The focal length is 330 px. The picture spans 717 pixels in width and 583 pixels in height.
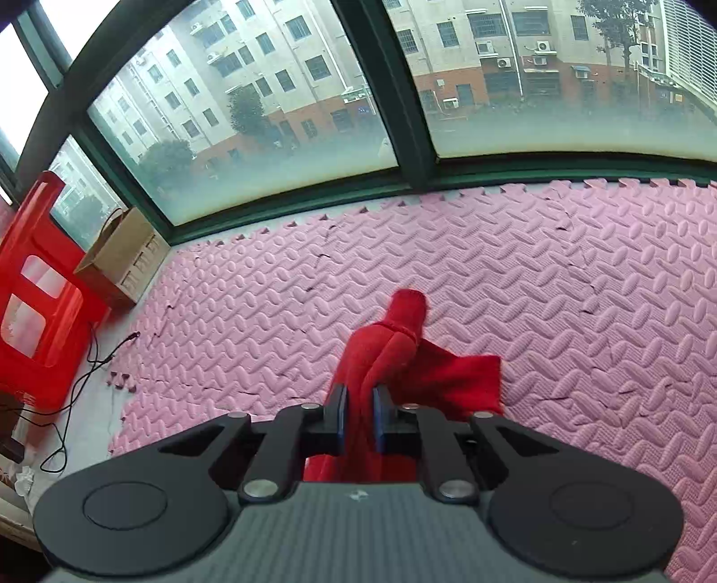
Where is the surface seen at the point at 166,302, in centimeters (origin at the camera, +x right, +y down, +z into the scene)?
(-33.5, -1.3, 51.5)

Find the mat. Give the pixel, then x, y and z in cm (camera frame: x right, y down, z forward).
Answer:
(582,314), at (19.8, 0.3, 24.5)

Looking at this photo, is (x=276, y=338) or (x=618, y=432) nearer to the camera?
(x=618, y=432)

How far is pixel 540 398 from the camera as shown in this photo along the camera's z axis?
0.723ft

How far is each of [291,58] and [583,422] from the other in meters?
0.524

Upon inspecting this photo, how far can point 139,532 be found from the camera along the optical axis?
37 millimetres

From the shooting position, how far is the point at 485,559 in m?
0.038

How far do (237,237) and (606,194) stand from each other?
572mm

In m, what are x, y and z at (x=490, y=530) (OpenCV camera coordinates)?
(0.023, 0.038, 0.044)

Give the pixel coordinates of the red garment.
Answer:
(394, 354)

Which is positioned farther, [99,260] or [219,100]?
[99,260]

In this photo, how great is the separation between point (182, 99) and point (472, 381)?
1.943ft

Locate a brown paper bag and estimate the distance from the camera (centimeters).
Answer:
(120, 256), 56.1 centimeters

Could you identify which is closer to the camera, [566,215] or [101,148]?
[566,215]

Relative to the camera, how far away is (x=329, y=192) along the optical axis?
0.504m

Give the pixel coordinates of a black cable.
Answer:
[92,369]

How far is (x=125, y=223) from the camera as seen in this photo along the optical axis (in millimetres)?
570

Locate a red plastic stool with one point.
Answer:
[32,296]

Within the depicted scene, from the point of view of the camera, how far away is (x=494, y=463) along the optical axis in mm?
65

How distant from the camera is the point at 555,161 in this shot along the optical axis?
363mm

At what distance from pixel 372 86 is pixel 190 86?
31.3 centimetres

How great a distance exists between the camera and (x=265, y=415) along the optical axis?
30.5cm
